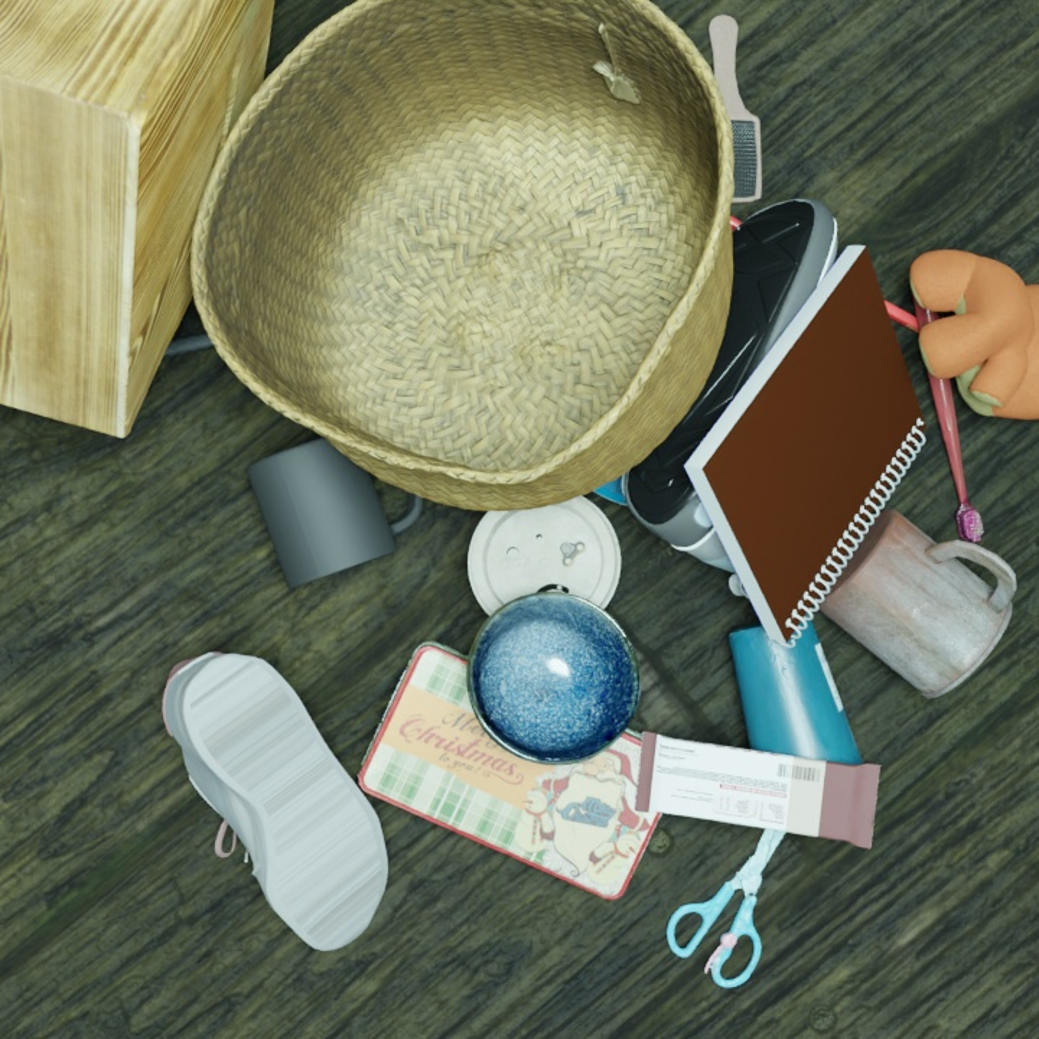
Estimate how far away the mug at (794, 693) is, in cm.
92.7
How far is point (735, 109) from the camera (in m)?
0.94
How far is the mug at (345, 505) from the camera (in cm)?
91.3
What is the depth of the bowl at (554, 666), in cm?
87.6
